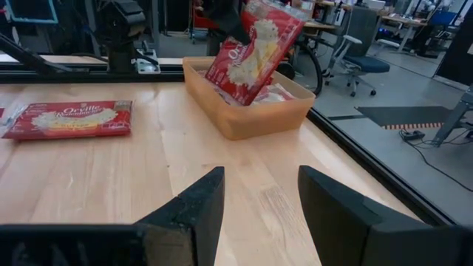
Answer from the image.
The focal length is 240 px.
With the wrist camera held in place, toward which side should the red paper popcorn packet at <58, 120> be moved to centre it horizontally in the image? right
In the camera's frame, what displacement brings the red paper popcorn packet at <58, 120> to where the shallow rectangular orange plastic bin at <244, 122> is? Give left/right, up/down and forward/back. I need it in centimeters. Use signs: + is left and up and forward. -28.3, -0.1, +2.4
